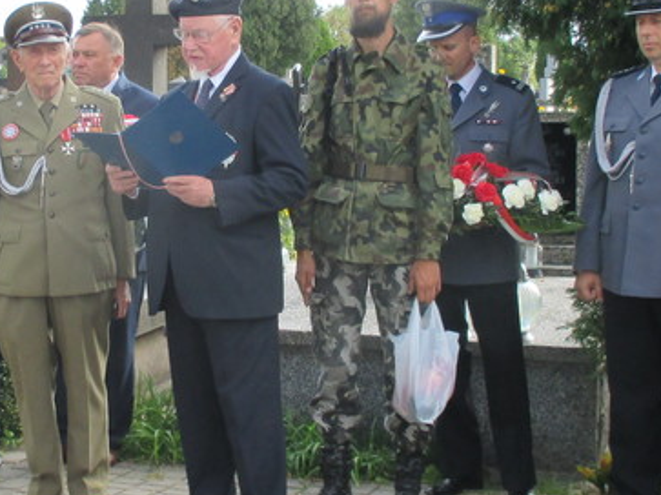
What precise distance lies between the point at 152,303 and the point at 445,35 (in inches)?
66.4

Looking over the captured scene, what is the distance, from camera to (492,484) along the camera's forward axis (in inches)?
237

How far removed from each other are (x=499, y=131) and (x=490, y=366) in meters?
0.97

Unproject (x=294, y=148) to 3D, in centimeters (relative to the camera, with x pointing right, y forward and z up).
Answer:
(-14, 494, 37)

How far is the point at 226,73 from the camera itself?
4987mm

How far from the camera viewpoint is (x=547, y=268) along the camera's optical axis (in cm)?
1164

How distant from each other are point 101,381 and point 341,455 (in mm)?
1025

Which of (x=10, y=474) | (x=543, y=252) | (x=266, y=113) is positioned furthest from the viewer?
(x=543, y=252)

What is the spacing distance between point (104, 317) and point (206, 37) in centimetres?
130

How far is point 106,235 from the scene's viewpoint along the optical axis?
5363 mm

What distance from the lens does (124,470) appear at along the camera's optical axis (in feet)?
20.8

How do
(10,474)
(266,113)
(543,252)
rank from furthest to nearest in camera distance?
(543,252)
(10,474)
(266,113)

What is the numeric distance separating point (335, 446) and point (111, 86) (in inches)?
89.0

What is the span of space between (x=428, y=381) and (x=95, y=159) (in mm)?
1591

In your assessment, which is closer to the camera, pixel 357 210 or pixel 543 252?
pixel 357 210

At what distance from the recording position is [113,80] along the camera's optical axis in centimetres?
660

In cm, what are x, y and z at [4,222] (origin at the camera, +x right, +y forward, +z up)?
(-131, 530, 10)

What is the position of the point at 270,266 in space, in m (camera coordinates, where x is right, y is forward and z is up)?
(-0.22, 4.95, -0.07)

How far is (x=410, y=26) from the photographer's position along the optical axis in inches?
1271

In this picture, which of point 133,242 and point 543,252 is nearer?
point 133,242

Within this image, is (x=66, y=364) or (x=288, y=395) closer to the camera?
(x=66, y=364)

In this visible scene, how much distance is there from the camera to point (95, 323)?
5.41 meters

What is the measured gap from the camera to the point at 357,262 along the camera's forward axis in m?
5.18
